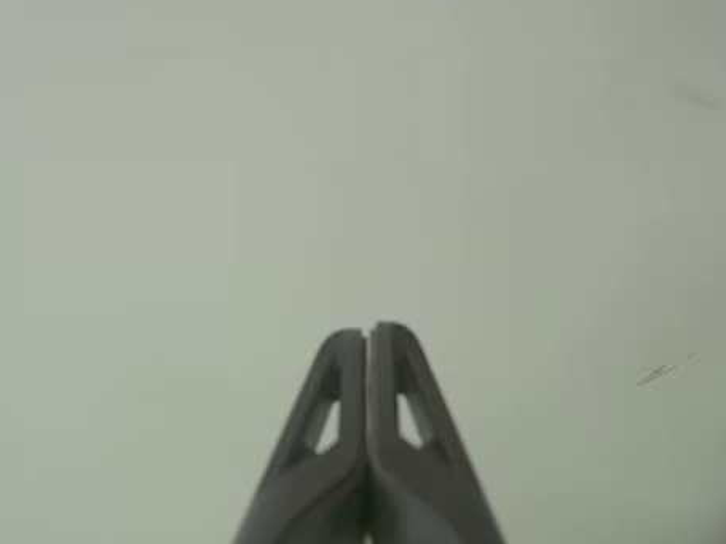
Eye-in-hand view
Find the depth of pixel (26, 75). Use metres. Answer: 0.500 metres
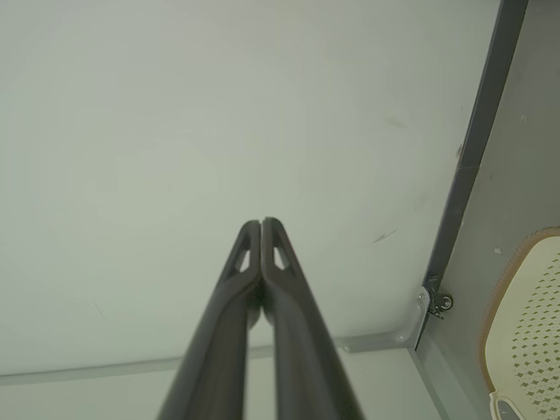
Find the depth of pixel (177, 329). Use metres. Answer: 0.779 metres
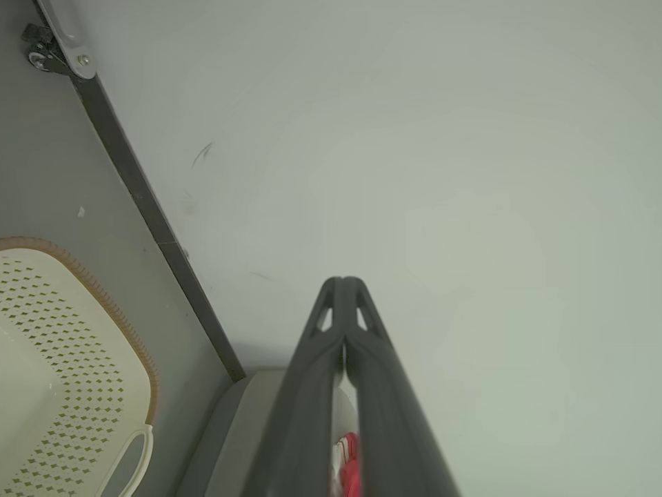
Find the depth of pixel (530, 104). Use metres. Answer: 0.449 metres
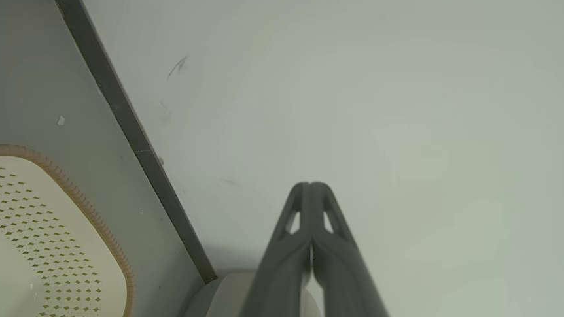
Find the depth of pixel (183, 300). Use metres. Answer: 0.804 metres
